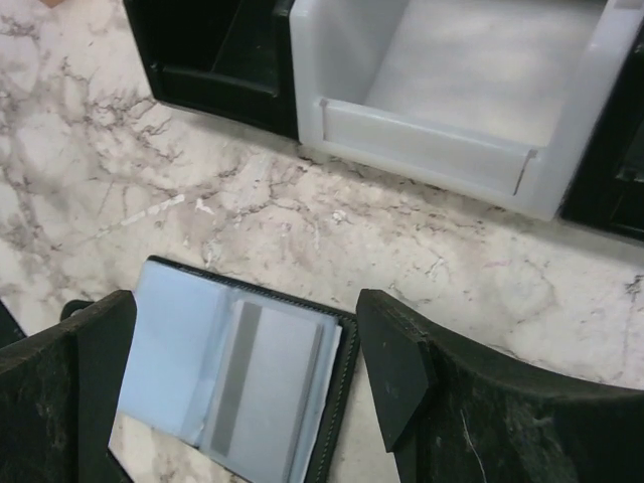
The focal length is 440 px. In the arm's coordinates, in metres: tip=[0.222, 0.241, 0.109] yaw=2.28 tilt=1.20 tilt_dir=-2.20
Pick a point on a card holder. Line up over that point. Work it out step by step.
Card holder: pixel (237, 376)
Going straight down, the gripper lands at: (340, 317)
Gap right in the image ≈ -0.062 m
Gap up in the image ≈ -0.030 m
Image right, in the arm's axes = (cos(yaw), sin(yaw)) = (cos(2.28), sin(2.28)) = (-0.651, 0.759)
Image up, in the arm's axes = (-sin(yaw), cos(yaw)) = (-0.759, -0.651)
Move = gap right × image right + gap up × image up = -0.062 × (-0.651, 0.759) + (-0.030) × (-0.759, -0.651) = (0.063, -0.028) m
Target = tip + move = (0.222, 0.241) + (0.063, -0.028) = (0.285, 0.213) m
Distance to move = √(0.063² + (-0.028)²) = 0.069 m
Lined up before the move (within 0.02 m)? 0.069 ≥ 0.02, so no
